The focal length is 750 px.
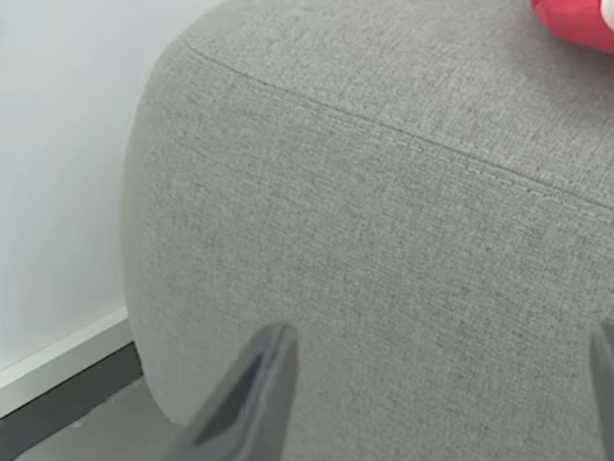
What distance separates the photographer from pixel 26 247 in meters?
0.499

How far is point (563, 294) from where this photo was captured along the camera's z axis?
24.4 cm

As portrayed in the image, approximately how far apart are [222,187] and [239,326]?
0.063m

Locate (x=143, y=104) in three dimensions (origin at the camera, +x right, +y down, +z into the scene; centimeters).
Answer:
(-7.4, -5.8, 37.3)

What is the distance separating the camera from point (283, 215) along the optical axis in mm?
312

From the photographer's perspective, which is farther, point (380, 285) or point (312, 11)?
point (312, 11)

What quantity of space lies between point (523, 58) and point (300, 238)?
11.5 cm

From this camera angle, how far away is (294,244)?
31.0 cm

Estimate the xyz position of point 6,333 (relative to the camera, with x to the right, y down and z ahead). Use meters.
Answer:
(-0.191, 0.068, 0.506)

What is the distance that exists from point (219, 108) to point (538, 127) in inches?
5.48

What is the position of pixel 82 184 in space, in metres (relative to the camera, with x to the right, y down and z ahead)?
(-0.142, -0.028, 0.516)

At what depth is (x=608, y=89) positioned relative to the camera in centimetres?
26.9

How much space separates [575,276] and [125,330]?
1.319ft

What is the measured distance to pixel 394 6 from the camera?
33.6cm

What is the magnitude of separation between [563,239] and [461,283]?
0.041 m

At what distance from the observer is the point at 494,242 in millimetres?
259

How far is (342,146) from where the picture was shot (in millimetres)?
297

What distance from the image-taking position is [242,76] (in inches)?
13.05

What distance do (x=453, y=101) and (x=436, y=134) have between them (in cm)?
1.6

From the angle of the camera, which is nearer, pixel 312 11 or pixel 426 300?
pixel 426 300
